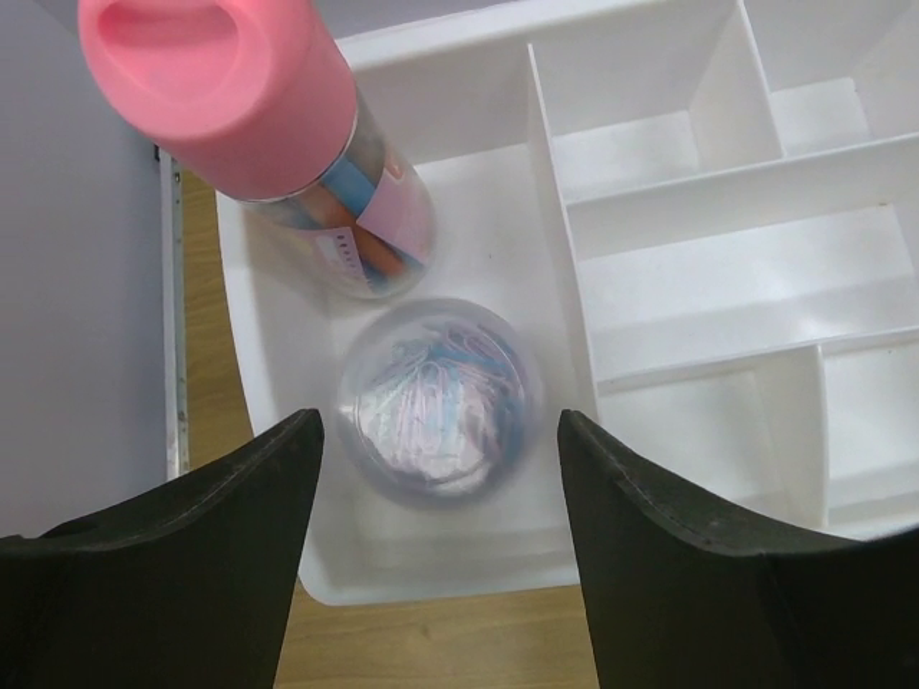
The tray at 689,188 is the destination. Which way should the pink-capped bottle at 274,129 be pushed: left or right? Right.
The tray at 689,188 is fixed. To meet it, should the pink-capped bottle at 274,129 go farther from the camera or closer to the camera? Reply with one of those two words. Farther.
